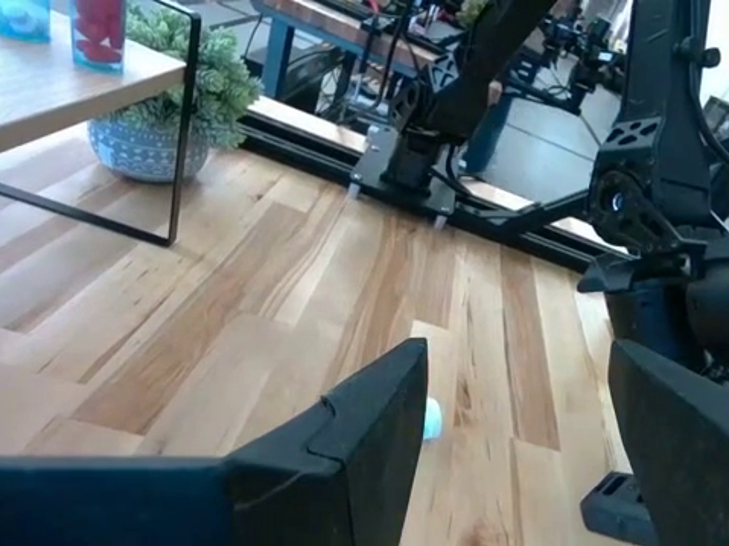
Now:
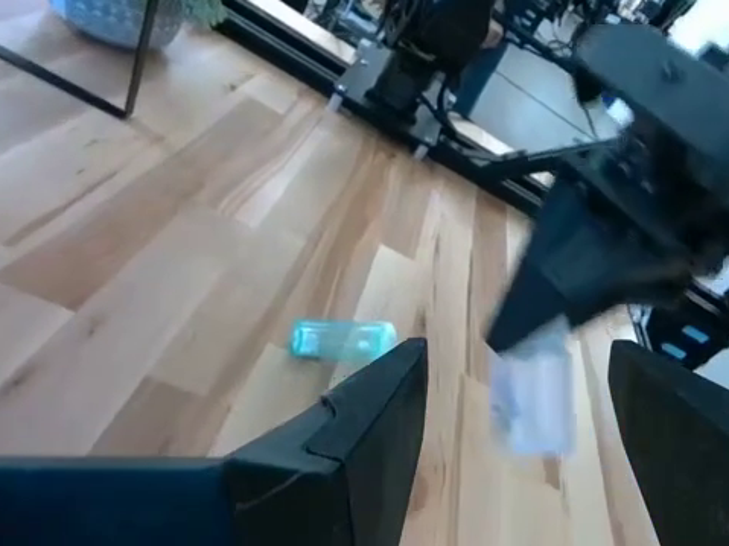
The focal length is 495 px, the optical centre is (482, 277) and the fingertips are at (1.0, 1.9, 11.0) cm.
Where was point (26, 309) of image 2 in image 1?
[103, 441]
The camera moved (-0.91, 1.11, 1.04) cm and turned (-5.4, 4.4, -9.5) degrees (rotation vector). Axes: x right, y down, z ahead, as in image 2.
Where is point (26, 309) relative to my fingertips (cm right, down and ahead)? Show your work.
Same point in image 1: (103, 441)
Lens distortion: small
With the camera's turn undone = (103, 441) rotated by (5.4, -4.4, 9.5) degrees = (28, 330)
Disparity in y = 330 − 309 = 21 px
Pixels from centre = 330 − 277 = 53 px
Depth = (focal length × move down − pixels from centre × move ahead) ÷ disparity = (495 × 1.11 − 53 × 1.04) ÷ 21 = (549.45 − 55.12) ÷ 21 = 494.33 ÷ 21 = 23.5 cm
Right of the camera ≈ -22.0 cm
Down from the camera ≈ 1.5 cm
Offset = (right, down, depth) − fingertips = (-22.0, 1.5, 23.5) − (1.0, 1.9, 11.0) = (-23.0, -0.4, 12.5) cm
Would closing now pinch that exact spot? no
